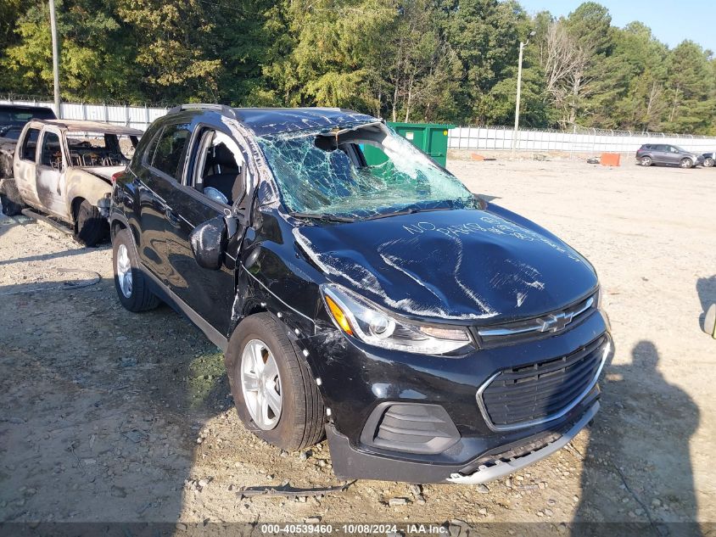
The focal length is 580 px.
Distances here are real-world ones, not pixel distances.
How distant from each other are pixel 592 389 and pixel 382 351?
1314mm

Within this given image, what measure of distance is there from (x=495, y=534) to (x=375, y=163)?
103 inches

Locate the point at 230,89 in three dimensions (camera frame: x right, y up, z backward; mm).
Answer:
(-9519, 13343, -43570)

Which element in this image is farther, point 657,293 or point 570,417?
point 657,293

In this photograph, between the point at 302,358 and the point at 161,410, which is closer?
the point at 302,358

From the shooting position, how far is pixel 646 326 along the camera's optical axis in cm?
563

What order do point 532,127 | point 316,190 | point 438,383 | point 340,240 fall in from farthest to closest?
1. point 532,127
2. point 316,190
3. point 340,240
4. point 438,383

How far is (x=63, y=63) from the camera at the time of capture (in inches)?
1436

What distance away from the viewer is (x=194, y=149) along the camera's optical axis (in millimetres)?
4321

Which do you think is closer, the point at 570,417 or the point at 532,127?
the point at 570,417

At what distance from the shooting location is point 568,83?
77356 mm

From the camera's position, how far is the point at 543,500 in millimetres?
3064

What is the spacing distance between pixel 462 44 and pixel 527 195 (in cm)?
4966

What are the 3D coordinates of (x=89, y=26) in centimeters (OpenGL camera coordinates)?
(-1651, 1487, -3595)

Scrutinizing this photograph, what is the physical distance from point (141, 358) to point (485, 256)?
2948 mm

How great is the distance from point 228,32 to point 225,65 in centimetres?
243

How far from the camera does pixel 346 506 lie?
9.73ft

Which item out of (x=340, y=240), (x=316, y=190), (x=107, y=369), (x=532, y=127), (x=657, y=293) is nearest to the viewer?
(x=340, y=240)

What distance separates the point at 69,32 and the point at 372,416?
1619 inches

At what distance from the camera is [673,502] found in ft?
10.1

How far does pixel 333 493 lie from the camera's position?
3059 millimetres

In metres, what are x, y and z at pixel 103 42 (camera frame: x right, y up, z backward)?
(-16.39, 14.55, -37.70)

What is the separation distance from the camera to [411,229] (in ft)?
10.9
